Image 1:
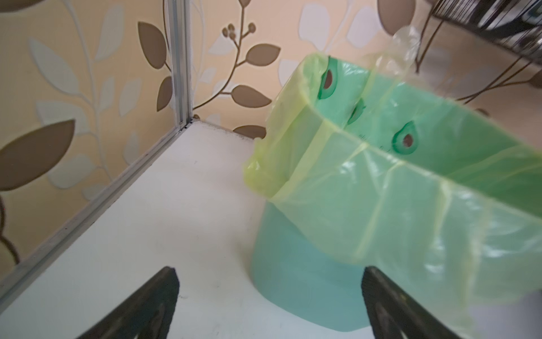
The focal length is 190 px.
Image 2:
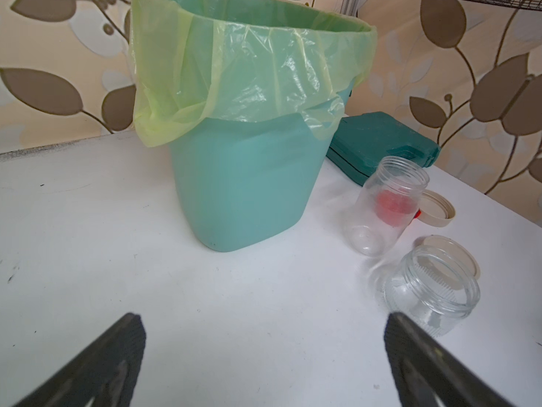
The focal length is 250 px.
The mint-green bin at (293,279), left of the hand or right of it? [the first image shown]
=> right
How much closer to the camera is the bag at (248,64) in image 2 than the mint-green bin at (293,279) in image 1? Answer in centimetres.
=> 3.5
